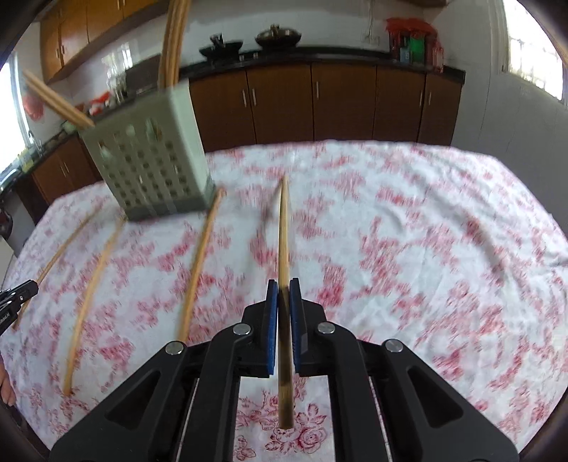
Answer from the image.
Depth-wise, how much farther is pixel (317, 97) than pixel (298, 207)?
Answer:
90.2 cm
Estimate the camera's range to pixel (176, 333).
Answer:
14.2 cm
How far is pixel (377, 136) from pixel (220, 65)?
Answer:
114.7 cm
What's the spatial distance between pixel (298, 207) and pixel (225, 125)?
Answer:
125.9 cm
